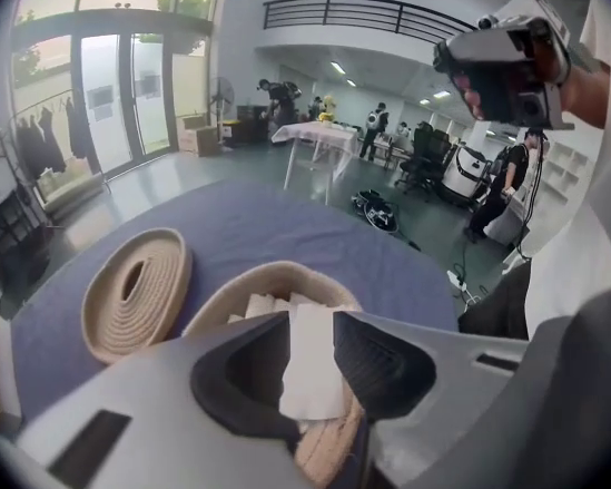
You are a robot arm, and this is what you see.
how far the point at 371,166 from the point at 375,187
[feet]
3.8 feet
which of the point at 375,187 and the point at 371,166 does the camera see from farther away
the point at 371,166
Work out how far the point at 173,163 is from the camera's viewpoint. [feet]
7.6 feet
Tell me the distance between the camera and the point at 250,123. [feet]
10.4 feet
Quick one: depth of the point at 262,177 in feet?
7.3 feet
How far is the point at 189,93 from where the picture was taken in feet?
7.3 feet
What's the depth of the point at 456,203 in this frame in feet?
8.0 feet
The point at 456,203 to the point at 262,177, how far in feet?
11.5 feet
